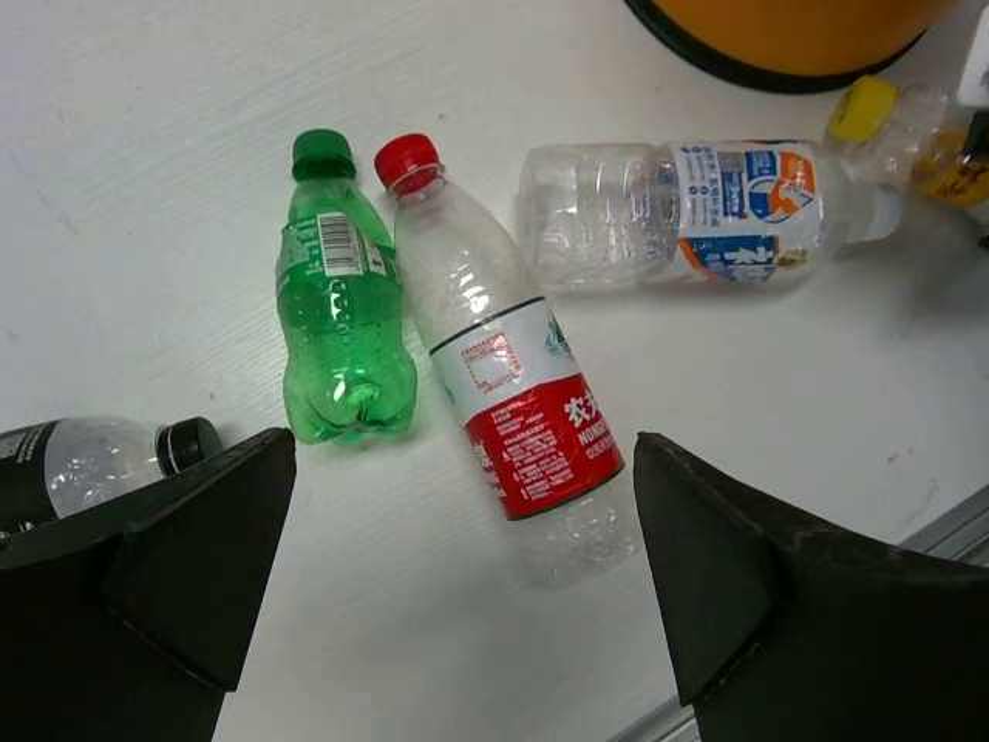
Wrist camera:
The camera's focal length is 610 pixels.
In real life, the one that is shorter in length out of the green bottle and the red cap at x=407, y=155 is the red cap.
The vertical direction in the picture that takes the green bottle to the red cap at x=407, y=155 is up.
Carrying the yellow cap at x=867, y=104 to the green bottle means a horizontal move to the left in the frame.
